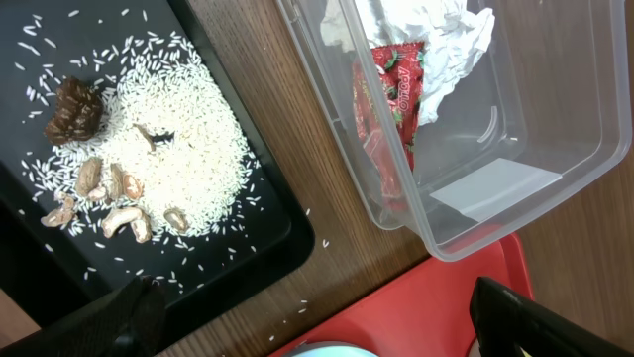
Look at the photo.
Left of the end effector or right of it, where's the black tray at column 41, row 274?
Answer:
Left!
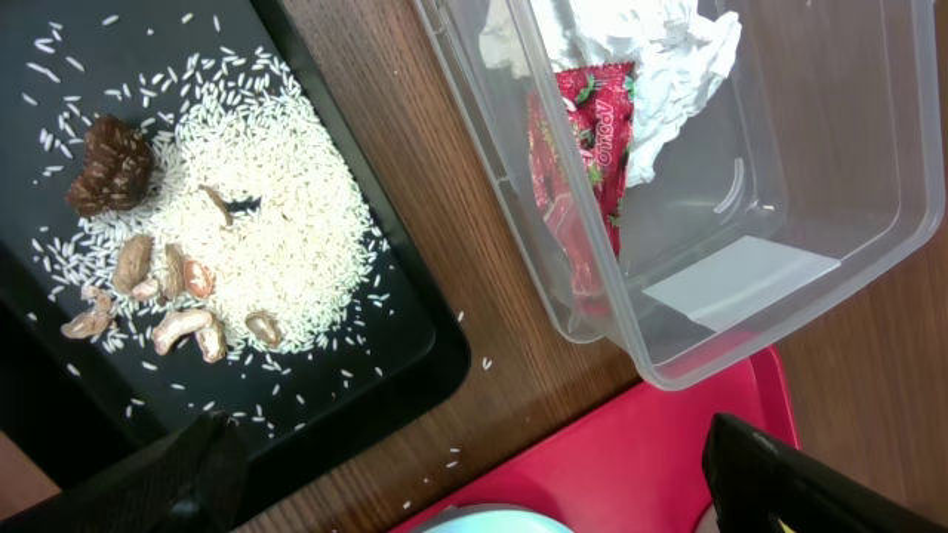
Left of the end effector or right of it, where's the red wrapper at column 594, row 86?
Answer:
Right!
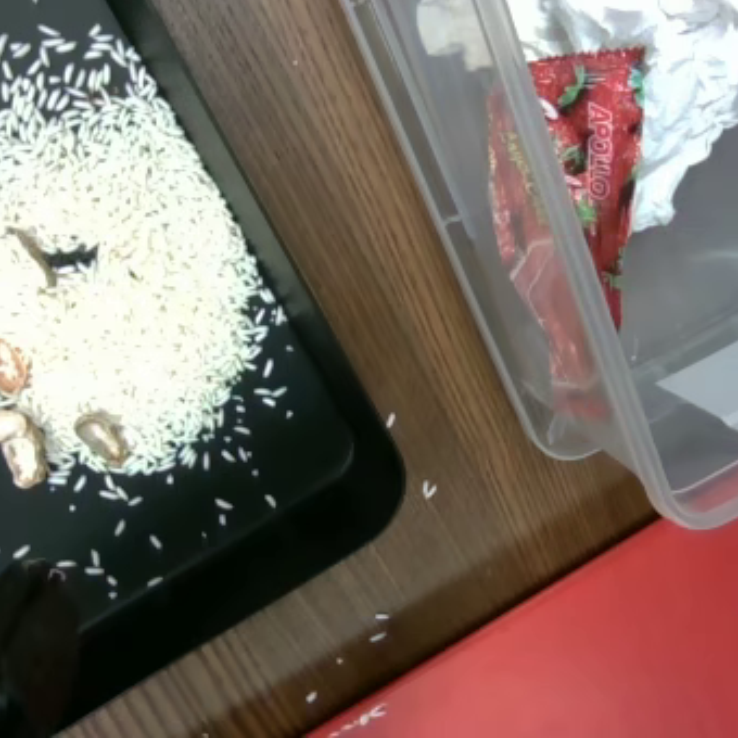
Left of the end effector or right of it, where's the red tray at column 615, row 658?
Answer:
Right!
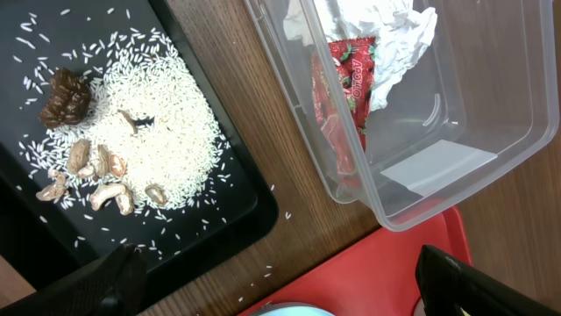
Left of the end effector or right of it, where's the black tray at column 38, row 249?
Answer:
Left!
